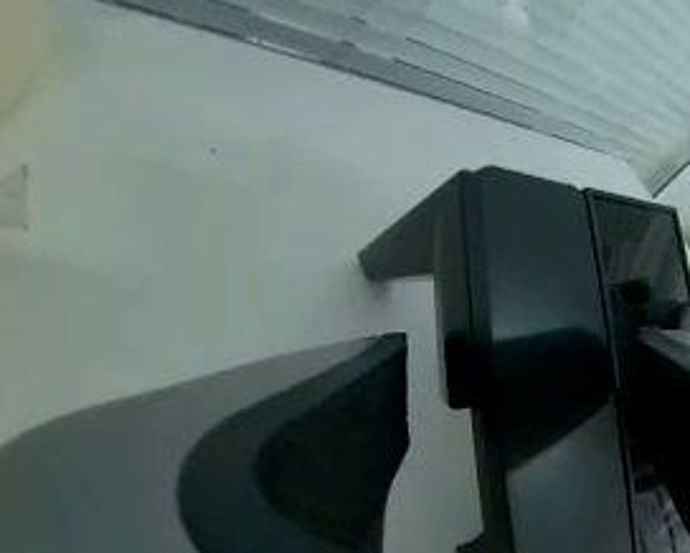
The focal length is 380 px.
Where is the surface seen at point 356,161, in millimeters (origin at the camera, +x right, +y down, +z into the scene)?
(5, -75, 256)

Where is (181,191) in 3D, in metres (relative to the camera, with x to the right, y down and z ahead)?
(-0.086, -0.039, 0.210)

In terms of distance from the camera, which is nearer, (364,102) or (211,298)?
(211,298)

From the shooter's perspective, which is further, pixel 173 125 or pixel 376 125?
pixel 376 125

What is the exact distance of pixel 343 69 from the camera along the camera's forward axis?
1.028 feet

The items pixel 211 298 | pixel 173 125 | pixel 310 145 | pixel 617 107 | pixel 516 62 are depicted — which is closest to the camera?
pixel 211 298

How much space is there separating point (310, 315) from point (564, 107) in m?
0.347

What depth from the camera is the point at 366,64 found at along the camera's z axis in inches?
12.16

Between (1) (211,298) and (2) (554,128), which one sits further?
(2) (554,128)

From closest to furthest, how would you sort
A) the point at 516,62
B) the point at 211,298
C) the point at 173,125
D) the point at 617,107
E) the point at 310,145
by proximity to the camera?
1. the point at 211,298
2. the point at 173,125
3. the point at 310,145
4. the point at 516,62
5. the point at 617,107

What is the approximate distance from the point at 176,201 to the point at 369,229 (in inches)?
4.16

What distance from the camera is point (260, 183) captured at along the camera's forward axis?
0.748ft

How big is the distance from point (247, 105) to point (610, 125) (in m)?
0.409

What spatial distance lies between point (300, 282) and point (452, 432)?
0.353 feet

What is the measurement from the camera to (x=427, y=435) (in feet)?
0.648

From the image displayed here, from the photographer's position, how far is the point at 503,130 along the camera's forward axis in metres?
0.315

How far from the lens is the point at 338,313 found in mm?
212

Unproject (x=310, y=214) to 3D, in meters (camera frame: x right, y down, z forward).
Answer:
(-0.020, -0.035, 0.231)

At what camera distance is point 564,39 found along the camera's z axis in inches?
10.62

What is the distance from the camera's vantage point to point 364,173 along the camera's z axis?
253 mm

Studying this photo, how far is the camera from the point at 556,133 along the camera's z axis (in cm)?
37.4

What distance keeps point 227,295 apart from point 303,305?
3.6 cm

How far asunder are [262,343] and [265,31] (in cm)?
23.5
